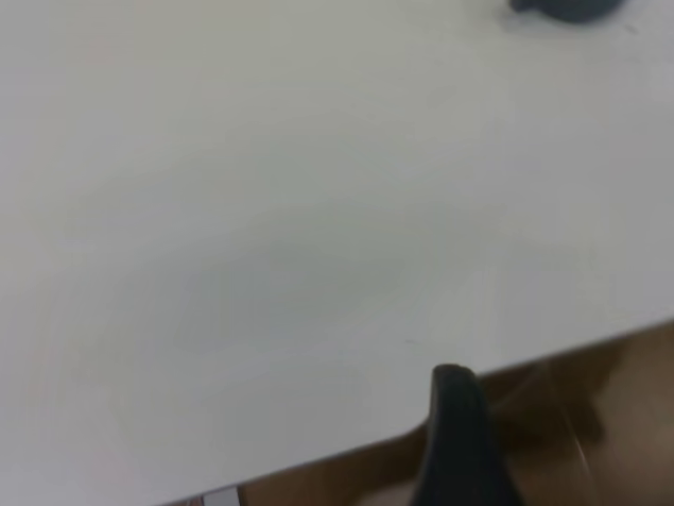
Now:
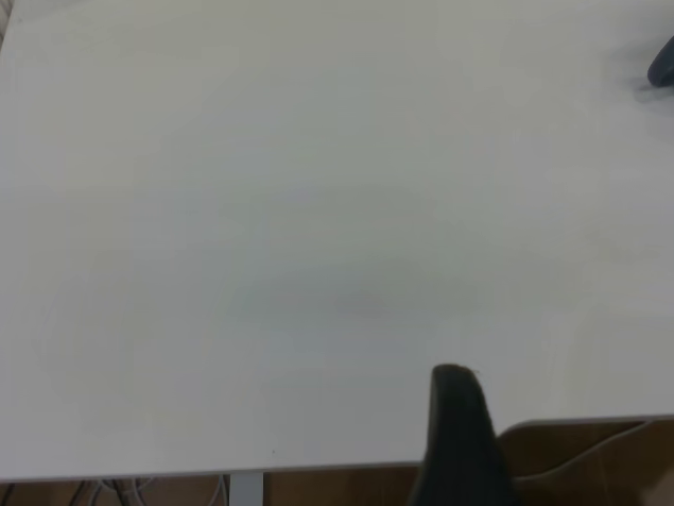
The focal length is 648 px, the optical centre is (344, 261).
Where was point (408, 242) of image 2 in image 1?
[313, 227]
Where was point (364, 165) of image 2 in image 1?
[250, 157]
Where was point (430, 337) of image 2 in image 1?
[357, 318]
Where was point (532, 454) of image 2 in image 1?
[486, 386]
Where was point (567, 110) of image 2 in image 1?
[439, 55]
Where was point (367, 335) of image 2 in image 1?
[294, 332]
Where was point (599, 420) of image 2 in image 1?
[536, 358]
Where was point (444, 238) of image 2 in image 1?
[348, 214]
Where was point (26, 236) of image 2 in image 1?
out of view
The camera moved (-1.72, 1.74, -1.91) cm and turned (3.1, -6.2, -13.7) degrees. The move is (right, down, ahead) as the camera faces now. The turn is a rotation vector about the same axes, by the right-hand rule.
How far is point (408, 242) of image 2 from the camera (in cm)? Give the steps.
In image 1: (313, 227)
Lens distortion: small
Without the rotation = (313, 227) rotated by (-3.1, 6.2, 13.7) degrees = (387, 264)
Parallax in y = 264 - 242 = 22 px
Pixels from centre = 264 - 261 = 3 px
Depth = (focal length * move down - pixels from centre * move ahead) / parallax = (648 * 1.74 - 3 * (-1.91)) / 22 = (1127.52 - (-5.73)) / 22 = 1133.25 / 22 = 51.5 cm
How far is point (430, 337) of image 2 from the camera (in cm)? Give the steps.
In image 1: (357, 318)
Lens distortion: small
Without the rotation = (357, 318) rotated by (-3.1, 6.2, 13.7) degrees = (409, 364)
Parallax in y = 364 - 337 = 27 px
Pixels from centre = 364 - 261 = 103 px
Depth = (focal length * move down - pixels from centre * move ahead) / parallax = (648 * 1.74 - 103 * (-1.91)) / 27 = (1127.52 - (-196.73)) / 27 = 1324.25 / 27 = 49.0 cm
